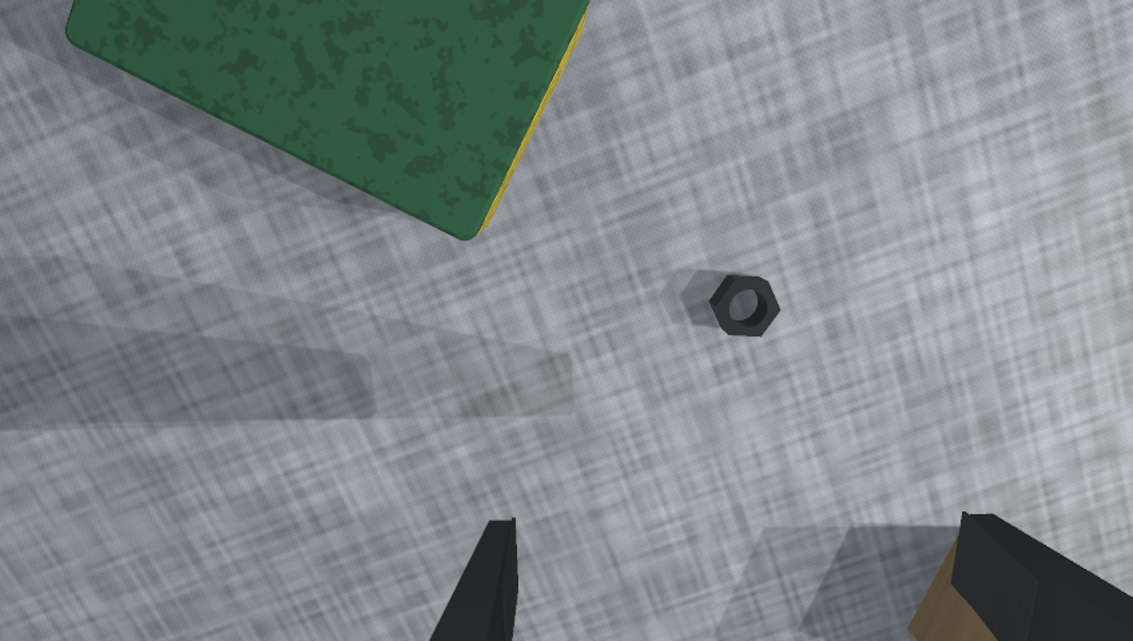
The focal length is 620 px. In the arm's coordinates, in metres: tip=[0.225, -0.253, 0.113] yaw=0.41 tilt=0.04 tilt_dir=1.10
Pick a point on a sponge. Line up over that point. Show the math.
Sponge: pixel (360, 84)
Where the gripper would land: (668, 416)
Offset right in the image ≈ -0.074 m
Offset up in the image ≈ 0.092 m
Image right, in the arm's axes = (cos(yaw), sin(yaw)) = (cos(0.41), sin(0.41)) = (0.917, 0.399)
Image up, in the arm's axes = (-sin(yaw), cos(yaw)) = (-0.399, 0.917)
Move = offset right × image right + offset up × image up = -0.074 × (0.917, 0.399) + 0.092 × (-0.399, 0.917) = (-0.105, 0.055) m
New position = tip + move = (0.225, -0.253) + (-0.105, 0.055) = (0.120, -0.198) m
Distance to move = √((-0.105)² + 0.055²) = 0.119 m
Lined up to begin with (within 0.02 m)? 0.119 ≥ 0.02, so no
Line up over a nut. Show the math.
Nut: pixel (756, 318)
Where the gripper would land: (668, 416)
Offset right in the image ≈ 0.024 m
Offset up in the image ≈ 0.031 m
Image right, in the arm's axes = (cos(yaw), sin(yaw)) = (cos(0.41), sin(0.41)) = (0.917, 0.399)
Image up, in the arm's axes = (-sin(yaw), cos(yaw)) = (-0.399, 0.917)
Move = offset right × image right + offset up × image up = 0.024 × (0.917, 0.399) + 0.031 × (-0.399, 0.917) = (0.010, 0.038) m
New position = tip + move = (0.225, -0.253) + (0.010, 0.038) = (0.235, -0.215) m
Distance to move = √(0.010² + 0.038²) = 0.039 m
Lined up to begin with (within 0.02 m)? 0.039 ≥ 0.02, so no
